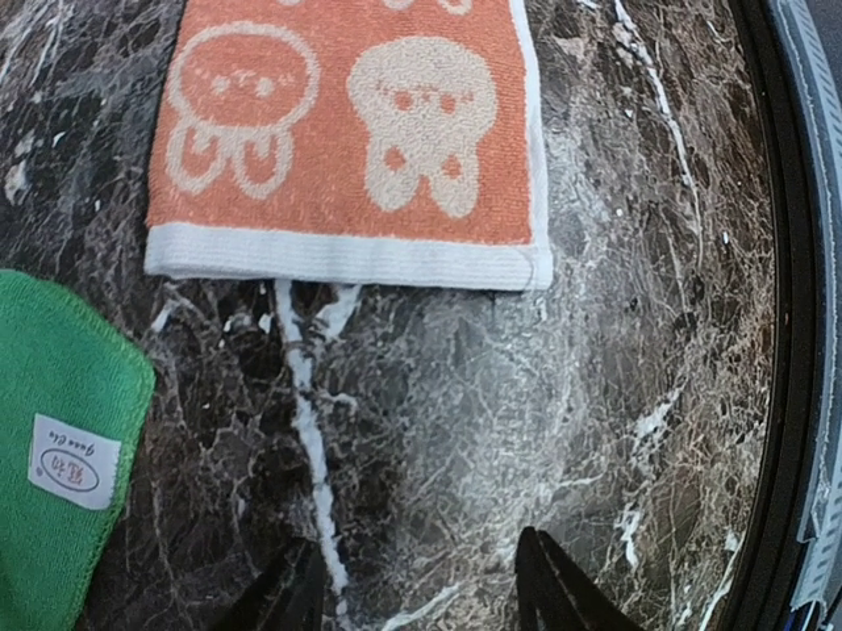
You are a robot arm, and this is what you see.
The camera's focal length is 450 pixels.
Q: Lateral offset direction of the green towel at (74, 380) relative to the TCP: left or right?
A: left
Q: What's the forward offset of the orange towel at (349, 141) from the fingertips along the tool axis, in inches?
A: 3.0 inches
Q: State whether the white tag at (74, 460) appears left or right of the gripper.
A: left
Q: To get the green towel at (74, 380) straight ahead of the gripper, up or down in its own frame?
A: up
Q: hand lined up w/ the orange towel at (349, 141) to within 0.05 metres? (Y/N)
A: N
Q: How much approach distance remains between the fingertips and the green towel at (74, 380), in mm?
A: 32 millimetres
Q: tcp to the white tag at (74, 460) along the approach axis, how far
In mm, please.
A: 18 millimetres
